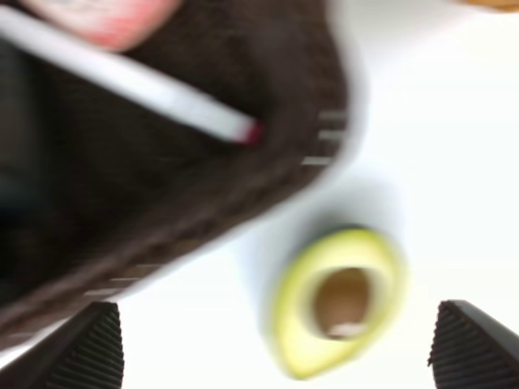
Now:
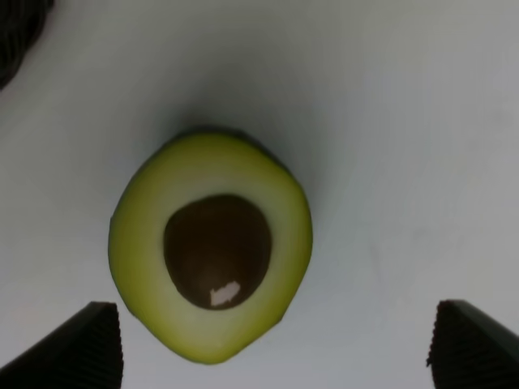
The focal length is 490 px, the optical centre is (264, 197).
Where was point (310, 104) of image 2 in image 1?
[379, 222]
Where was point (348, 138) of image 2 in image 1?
[398, 247]
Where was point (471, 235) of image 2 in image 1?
hidden
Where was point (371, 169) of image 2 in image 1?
[409, 271]
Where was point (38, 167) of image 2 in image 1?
hidden
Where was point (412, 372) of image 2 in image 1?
out of view
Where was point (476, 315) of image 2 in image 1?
on the gripper
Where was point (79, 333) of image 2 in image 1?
on the gripper
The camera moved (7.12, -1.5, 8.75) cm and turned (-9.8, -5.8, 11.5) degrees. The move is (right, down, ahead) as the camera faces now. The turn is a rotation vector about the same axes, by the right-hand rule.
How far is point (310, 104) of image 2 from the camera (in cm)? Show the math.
Same point in image 1: (379, 222)
Lens distortion: small
With the camera's turn undone = (379, 222) rotated by (9.8, 5.8, -11.5) degrees = (428, 108)
Shift in x = 428 − 310 = 118 px
Pixels from centre = 428 − 264 = 164 px
Depth = (focal length × move right − pixels from centre × move ahead) / shift = (490 × 7.12 − 164 × 8.75) / 118 = (3488.8 − 1435) / 118 = 2053.8 / 118 = 17.4 cm
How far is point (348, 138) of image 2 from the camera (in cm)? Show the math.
Same point in image 1: (398, 247)
Lens distortion: small
With the camera's turn undone = (398, 247) rotated by (9.8, 5.8, -11.5) degrees = (452, 130)
Shift in x = 452 − 348 = 104 px
Pixels from centre = 452 − 264 = 188 px
Depth = (focal length × move right − pixels from centre × move ahead) / shift = (490 × 7.12 − 188 × 8.75) / 104 = (3488.8 − 1645) / 104 = 1843.8 / 104 = 17.7 cm
